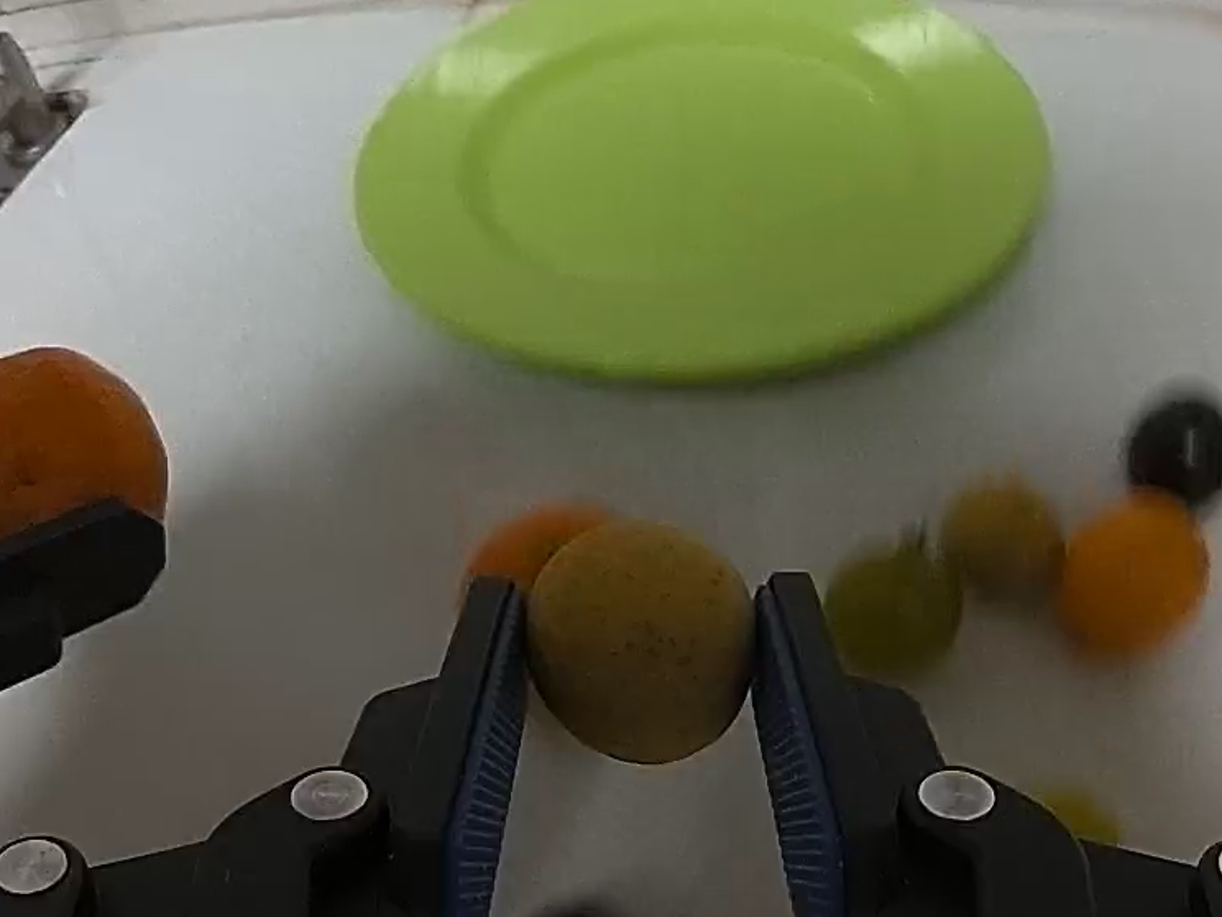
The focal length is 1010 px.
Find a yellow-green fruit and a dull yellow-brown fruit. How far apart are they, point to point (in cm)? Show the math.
Yellow-green fruit: at (638, 628), depth ≈ 10.5 cm
Dull yellow-brown fruit: at (1002, 539), depth ≈ 19.6 cm
Difference across the image ≈ 7.6 cm
Depth difference = 19.6 − 10.5 = 9.1 cm
Distance = √(difference across the image² + depth difference²) = √(7.6² + 9.1²) = 11.9 cm
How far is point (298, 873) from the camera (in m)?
0.066
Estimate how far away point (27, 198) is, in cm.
37.4
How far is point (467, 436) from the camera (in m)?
0.256
